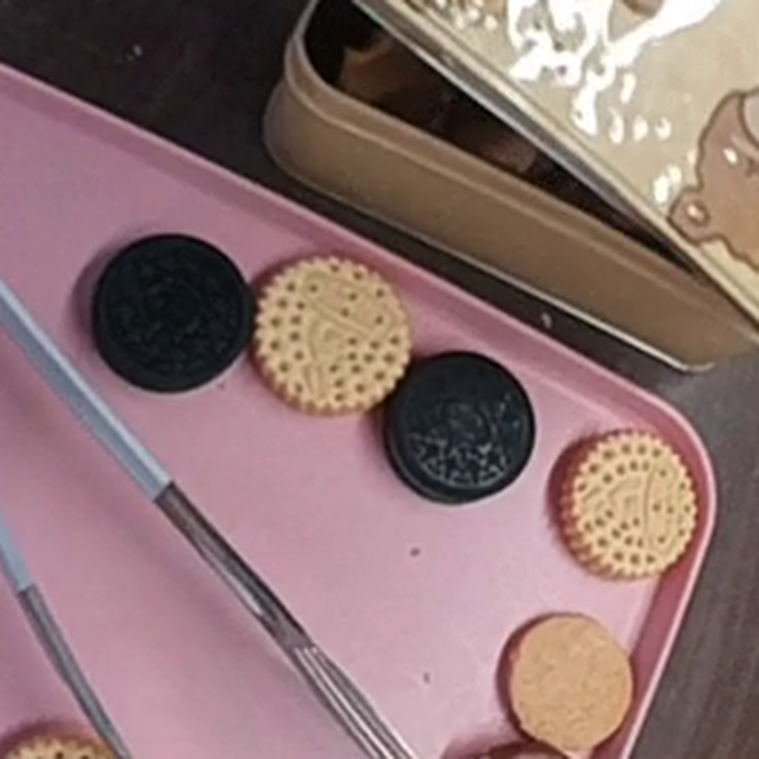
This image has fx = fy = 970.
Would cropping away the left half of this picture keep the part of the pink plastic tray seen at (x=501, y=564) in view?
A: no B: yes
B: yes
Starting from the middle of the photo, should the arm slide left or right to touch the pink plastic tray seen at (x=501, y=564)?
A: right B: left
A: right
